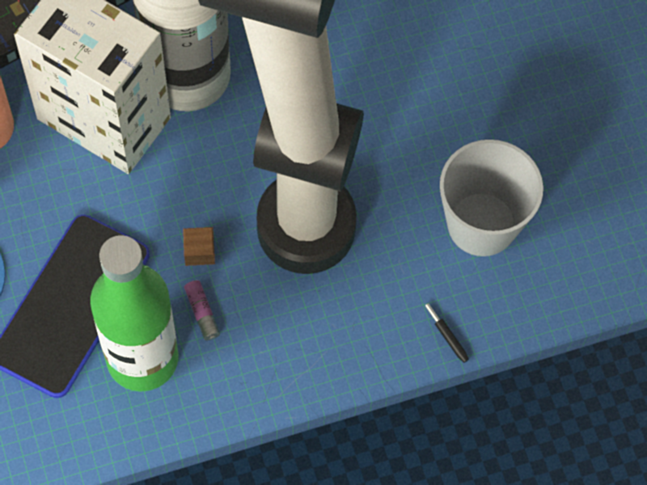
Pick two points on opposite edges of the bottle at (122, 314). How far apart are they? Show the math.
Real size: about 5.8 cm
Opposite edges: (95, 319), (170, 307)
Size in the image = sqrt((170 - 95)^2 + (319 - 307)^2) = 76 px
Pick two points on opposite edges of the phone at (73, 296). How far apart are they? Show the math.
Real size: about 15.2 cm
Opposite edges: (23, 381), (115, 229)
Size in the image = sqrt((115 - 23)^2 + (381 - 229)^2) = 178 px
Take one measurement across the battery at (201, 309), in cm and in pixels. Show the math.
Real size: about 5.3 cm
Opposite edges: (191, 281), (213, 339)
Size in the image = sqrt((213 - 191)^2 + (339 - 281)^2) = 62 px
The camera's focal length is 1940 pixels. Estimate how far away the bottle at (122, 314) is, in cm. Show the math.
Depth = focal length * real size / size in the image = 1940 * 5.8 / 76 = 148.1 cm
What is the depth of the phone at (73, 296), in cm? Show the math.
Depth = focal length * real size / size in the image = 1940 * 15.2 / 178 = 165.7 cm
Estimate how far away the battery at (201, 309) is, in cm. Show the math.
Depth = focal length * real size / size in the image = 1940 * 5.3 / 62 = 165.8 cm
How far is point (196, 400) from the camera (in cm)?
159.2
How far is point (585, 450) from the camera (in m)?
2.479
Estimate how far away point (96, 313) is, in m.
1.466
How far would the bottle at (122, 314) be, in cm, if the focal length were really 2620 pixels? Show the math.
Depth = focal length * real size / size in the image = 2620 * 5.8 / 76 = 199.9 cm
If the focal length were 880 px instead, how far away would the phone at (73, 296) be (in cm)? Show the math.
Depth = focal length * real size / size in the image = 880 * 15.2 / 178 = 75.1 cm
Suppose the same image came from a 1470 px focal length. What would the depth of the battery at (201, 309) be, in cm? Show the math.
Depth = focal length * real size / size in the image = 1470 * 5.3 / 62 = 125.7 cm
